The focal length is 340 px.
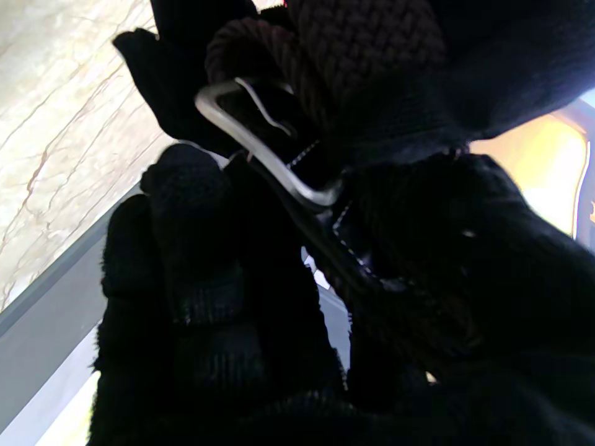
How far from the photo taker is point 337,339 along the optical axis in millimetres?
415

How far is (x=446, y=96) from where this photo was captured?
0.235 ft

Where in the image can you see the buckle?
(261, 155)

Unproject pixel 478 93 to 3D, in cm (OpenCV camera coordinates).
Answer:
(3.8, -2.7, 7.2)

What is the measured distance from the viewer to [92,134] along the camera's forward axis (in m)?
0.287

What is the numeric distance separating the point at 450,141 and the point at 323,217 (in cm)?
3.5

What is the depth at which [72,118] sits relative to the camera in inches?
9.92

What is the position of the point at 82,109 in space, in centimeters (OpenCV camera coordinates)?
(-16.5, -8.7, 25.6)

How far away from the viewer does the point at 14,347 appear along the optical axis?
0.335 meters

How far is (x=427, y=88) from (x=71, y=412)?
412 mm

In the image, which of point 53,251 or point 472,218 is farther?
point 53,251

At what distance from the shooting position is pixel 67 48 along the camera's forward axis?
208mm

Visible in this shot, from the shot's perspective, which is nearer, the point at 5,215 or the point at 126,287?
the point at 126,287

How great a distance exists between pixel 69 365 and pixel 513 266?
411mm

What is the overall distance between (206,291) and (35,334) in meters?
0.379

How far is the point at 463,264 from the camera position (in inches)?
2.75

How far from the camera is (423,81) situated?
0.071 m

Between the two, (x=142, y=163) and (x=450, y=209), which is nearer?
(x=450, y=209)
